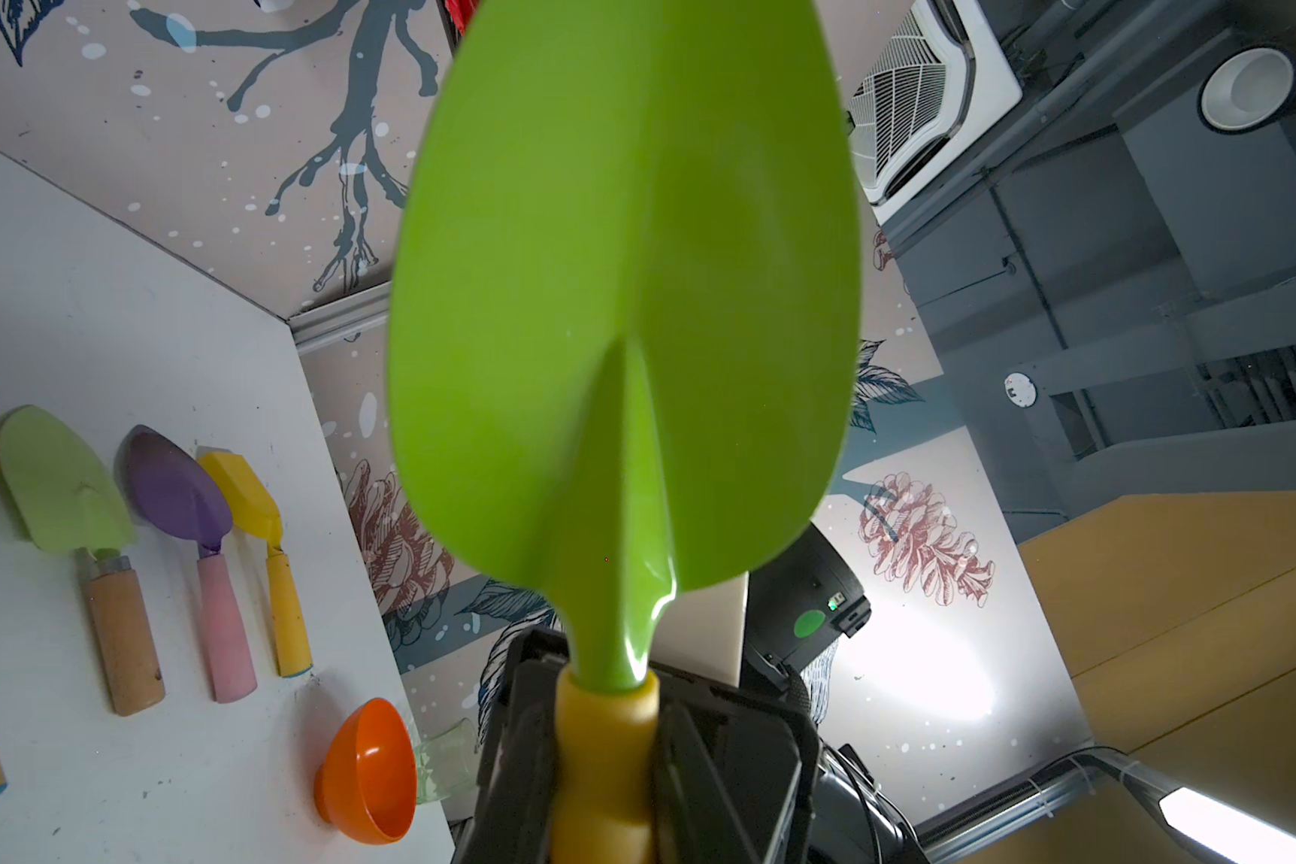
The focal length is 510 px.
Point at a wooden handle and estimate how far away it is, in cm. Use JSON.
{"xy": [116, 599], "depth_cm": 30.7}
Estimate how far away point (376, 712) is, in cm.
48.2
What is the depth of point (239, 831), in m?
0.354
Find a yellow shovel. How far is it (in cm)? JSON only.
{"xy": [256, 512], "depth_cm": 45.1}
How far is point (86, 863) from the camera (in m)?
0.260
